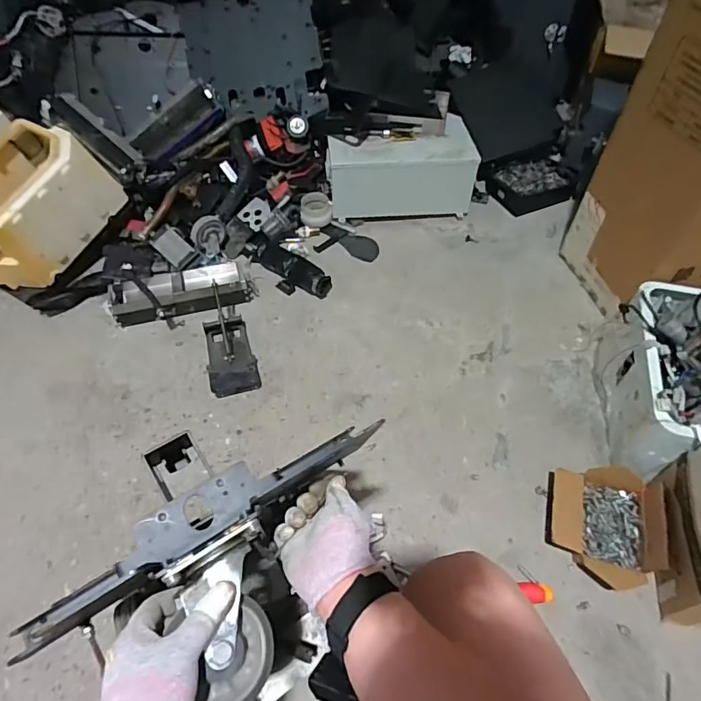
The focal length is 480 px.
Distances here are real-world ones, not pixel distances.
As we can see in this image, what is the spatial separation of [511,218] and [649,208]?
0.467 meters

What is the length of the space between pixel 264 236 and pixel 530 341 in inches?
30.76

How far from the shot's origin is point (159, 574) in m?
0.413

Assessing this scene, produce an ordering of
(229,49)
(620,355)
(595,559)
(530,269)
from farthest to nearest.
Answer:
1. (229,49)
2. (530,269)
3. (620,355)
4. (595,559)

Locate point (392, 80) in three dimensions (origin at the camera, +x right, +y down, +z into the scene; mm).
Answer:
(125, -814, 1446)

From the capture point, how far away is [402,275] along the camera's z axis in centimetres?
136.4

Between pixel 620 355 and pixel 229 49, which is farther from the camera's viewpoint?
pixel 229 49

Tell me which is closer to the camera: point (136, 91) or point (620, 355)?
point (620, 355)

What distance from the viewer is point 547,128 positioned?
1.460 meters

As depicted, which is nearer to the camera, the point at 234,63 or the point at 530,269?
the point at 530,269

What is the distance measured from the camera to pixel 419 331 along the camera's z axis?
1235 millimetres

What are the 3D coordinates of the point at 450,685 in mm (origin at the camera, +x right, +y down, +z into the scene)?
(72, 241, 345)

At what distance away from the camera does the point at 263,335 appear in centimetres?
118.7

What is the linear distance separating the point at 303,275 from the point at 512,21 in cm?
126.3

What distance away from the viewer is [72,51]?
58.50 inches

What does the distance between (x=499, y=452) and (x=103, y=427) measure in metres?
0.873

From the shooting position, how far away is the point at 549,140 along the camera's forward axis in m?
1.464

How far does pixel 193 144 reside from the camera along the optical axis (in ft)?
4.835

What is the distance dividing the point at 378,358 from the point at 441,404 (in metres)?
0.191

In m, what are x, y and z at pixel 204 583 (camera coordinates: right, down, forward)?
(-0.128, 0.205, 0.423)

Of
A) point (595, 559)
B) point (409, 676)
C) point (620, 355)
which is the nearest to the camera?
point (409, 676)

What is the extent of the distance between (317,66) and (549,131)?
2.414ft

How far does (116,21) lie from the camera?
148.7 cm
